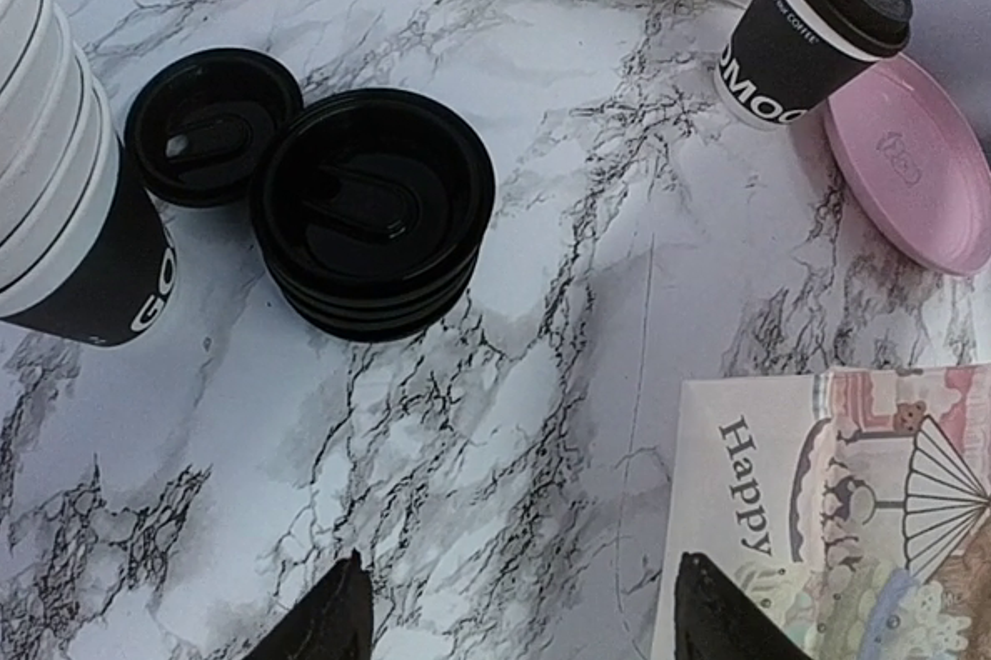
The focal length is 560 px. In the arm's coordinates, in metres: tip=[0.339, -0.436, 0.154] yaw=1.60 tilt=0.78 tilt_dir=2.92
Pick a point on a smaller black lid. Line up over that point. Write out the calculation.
Smaller black lid: at (214, 125)
Spot straight below the gripper: (446, 523)
Gap right in the image: about -0.125 m
Gap up in the image: about 0.182 m
Image right, in the arm's axes = (cos(yaw), sin(yaw)) = (cos(1.60), sin(1.60)) = (-0.029, 1.000)
Image up, in the arm's axes = (-sin(yaw), cos(yaw)) = (-1.000, -0.029)
Move = gap right * image right + gap up * image up = -0.125 * (-0.029, 1.000) + 0.182 * (-1.000, -0.029) = (-0.178, -0.130) m
Target = tip + move = (0.339, -0.436) + (-0.178, -0.130) = (0.161, -0.566) m
Distance to move = sqrt((-0.178)^2 + (-0.130)^2) = 0.220 m
Lined up before the move (within 0.02 m)? 0.220 >= 0.02, so no
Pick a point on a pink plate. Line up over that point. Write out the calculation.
Pink plate: at (916, 159)
Spot straight below the gripper: (446, 523)
Gap right in the image: about 0.352 m
Gap up in the image: about 0.231 m
Image right, in the arm's axes = (cos(yaw), sin(yaw)) = (cos(1.60), sin(1.60)) = (-0.029, 1.000)
Image up, in the arm's axes = (-sin(yaw), cos(yaw)) = (-1.000, -0.029)
Move = gap right * image right + gap up * image up = 0.352 * (-0.029, 1.000) + 0.231 * (-1.000, -0.029) = (-0.241, 0.345) m
Target = tip + move = (0.339, -0.436) + (-0.241, 0.345) = (0.098, -0.091) m
Distance to move = sqrt((-0.241)^2 + 0.345^2) = 0.421 m
Lined up before the move (within 0.02 m)? 0.421 >= 0.02, so no
